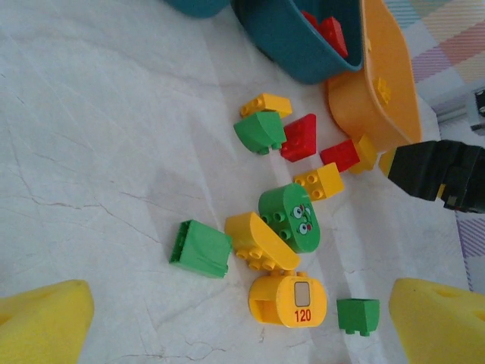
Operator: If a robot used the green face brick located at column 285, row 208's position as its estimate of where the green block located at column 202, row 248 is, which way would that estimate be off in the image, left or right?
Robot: right
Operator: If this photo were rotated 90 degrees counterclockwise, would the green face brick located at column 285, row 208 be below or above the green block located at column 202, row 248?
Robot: above
